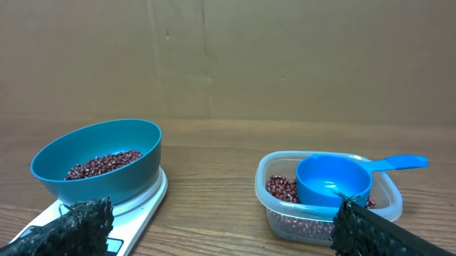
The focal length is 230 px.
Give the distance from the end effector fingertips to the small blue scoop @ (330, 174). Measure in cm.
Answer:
27.7 centimetres.
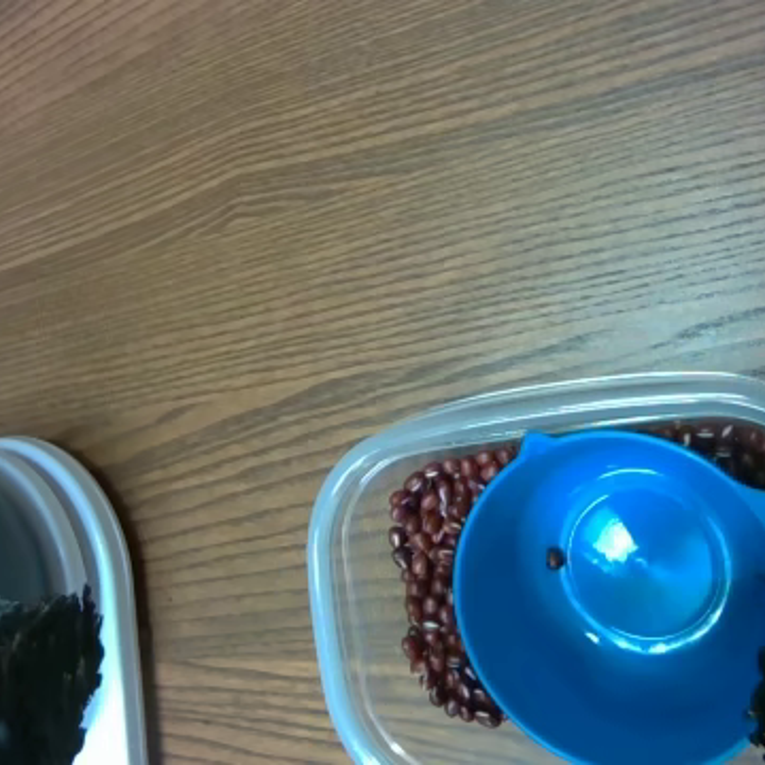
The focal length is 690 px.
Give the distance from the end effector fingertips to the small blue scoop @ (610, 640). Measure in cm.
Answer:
12.1 centimetres.
